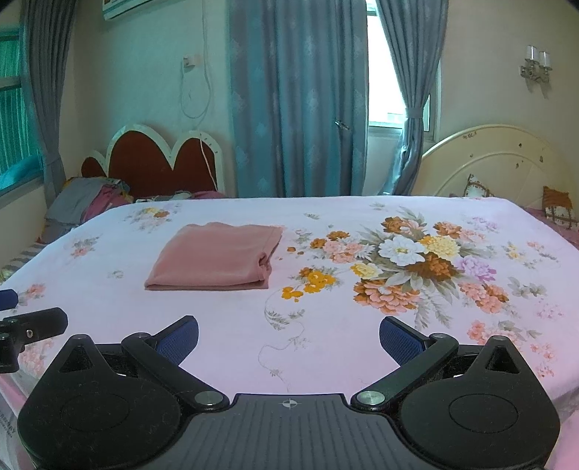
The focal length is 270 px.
checking depth order, pixel x=304, y=205 or pixel x=377, y=154 nearer the camera?
Pixel x=304, y=205
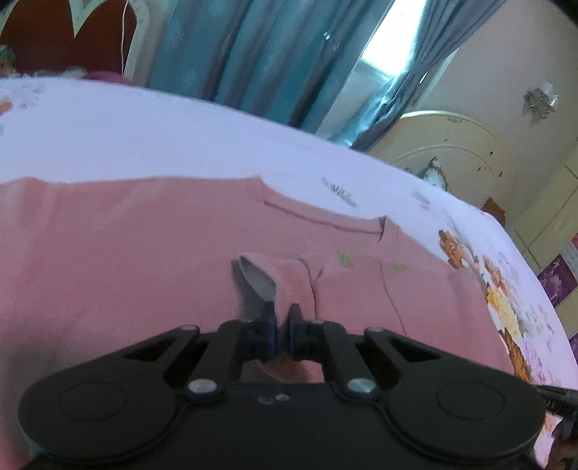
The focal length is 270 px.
checking depth order, pixel x=349, y=93 or pixel x=316, y=149 nearer the camera?
Pixel x=316, y=149
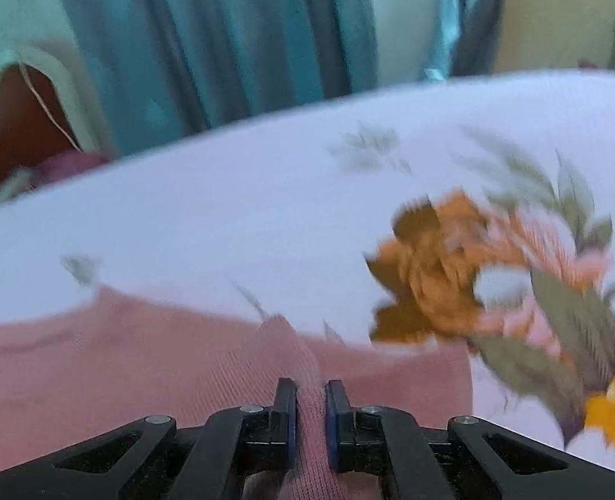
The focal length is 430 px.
checking depth order, pixel x=155, y=375 or pixel x=38, y=178 nearer the camera?
Pixel x=155, y=375
